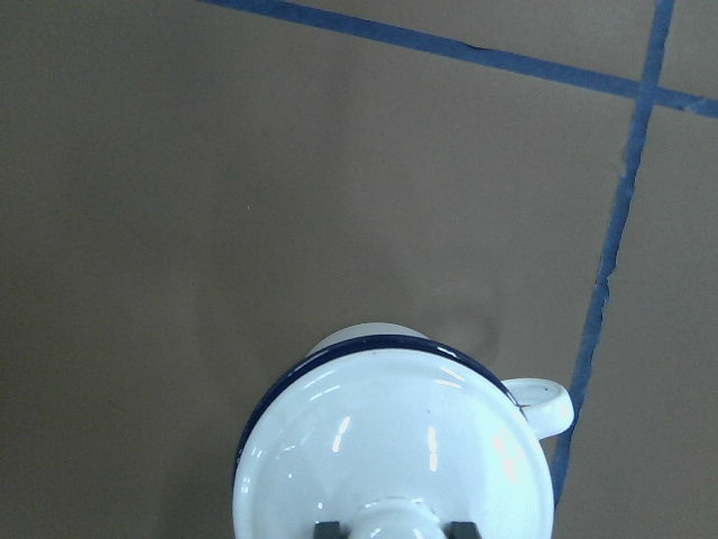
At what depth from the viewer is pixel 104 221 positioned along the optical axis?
280 millimetres

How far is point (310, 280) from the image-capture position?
11.13 inches

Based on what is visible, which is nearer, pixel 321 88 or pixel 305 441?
pixel 305 441

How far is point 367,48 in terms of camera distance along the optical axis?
280mm

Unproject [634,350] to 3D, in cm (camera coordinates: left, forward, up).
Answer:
(-15.1, 28.6, -4.3)

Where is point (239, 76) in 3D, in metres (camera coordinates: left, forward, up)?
(0.064, 0.279, 0.104)

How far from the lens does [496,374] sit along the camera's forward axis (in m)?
0.286

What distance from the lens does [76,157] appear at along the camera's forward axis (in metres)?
0.279

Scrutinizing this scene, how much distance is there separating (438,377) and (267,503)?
7.0cm

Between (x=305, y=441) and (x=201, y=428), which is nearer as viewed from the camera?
(x=305, y=441)

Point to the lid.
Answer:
(394, 449)

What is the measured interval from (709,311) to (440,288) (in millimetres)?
149

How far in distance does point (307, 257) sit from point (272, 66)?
0.104 metres

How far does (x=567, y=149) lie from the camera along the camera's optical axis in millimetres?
282

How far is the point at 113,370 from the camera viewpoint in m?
0.281

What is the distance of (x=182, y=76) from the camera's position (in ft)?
0.915

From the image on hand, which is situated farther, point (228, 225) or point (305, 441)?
point (228, 225)

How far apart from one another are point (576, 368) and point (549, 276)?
5.3 cm
